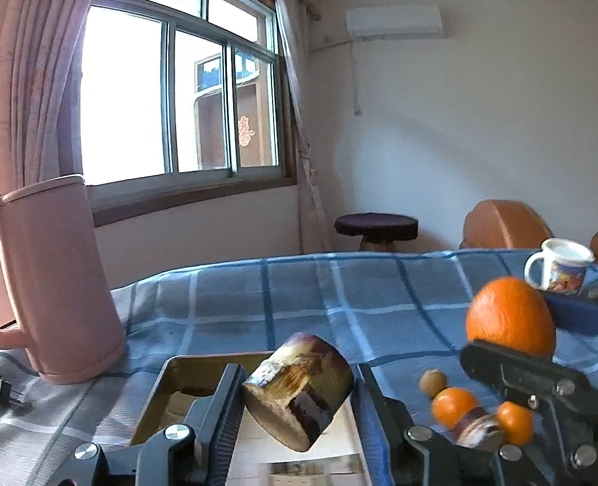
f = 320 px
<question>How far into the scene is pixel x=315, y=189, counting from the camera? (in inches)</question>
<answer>100.8</answer>
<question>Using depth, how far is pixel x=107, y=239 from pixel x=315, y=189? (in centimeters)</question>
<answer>179.4</answer>
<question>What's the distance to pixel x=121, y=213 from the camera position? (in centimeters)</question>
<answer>109.9</answer>
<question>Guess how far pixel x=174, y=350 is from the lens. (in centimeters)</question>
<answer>32.8</answer>
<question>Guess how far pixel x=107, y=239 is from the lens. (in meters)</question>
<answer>1.037</answer>
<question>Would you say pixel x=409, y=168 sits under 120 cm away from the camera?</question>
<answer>No</answer>
